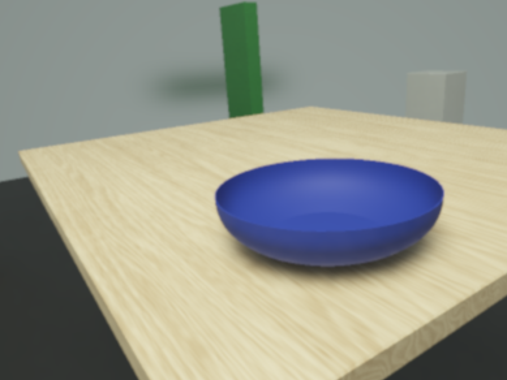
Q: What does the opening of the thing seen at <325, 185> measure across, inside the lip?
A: roughly 0.242 metres
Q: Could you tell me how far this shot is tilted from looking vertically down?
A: roughly 72°
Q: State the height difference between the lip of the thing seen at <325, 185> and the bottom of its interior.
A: roughly 0.059 metres
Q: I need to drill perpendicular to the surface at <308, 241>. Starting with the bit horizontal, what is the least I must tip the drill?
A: roughly 6°
